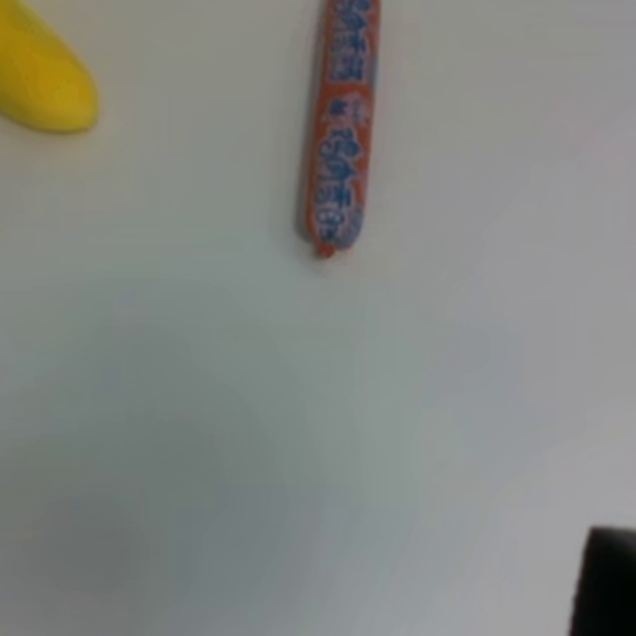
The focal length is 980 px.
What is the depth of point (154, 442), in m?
0.392
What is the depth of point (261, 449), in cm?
39.1
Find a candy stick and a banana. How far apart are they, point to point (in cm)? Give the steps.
Candy stick: pixel (342, 124), depth: about 43.3 cm
Banana: pixel (8, 60), depth: about 44.9 cm
Gap across the image: about 15.3 cm
Depth gap = 44.9 - 43.3 = 1.6 cm
Distance = sqrt(gap across the image^2 + depth gap^2) = sqrt(15.3^2 + 1.6^2) = 15.4 cm
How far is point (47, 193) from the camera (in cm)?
44.8
